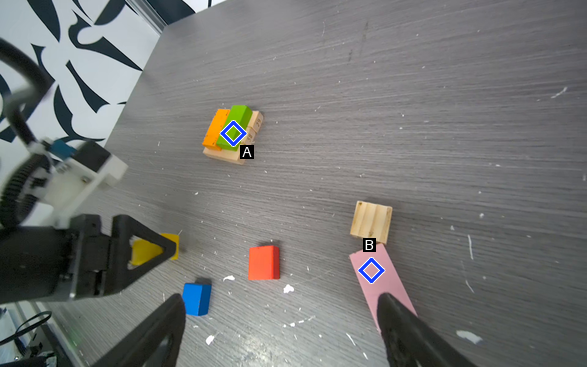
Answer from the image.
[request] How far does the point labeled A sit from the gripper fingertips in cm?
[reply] Looks like 22.1 cm.
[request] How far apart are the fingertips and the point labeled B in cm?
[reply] Close to 10.0 cm.
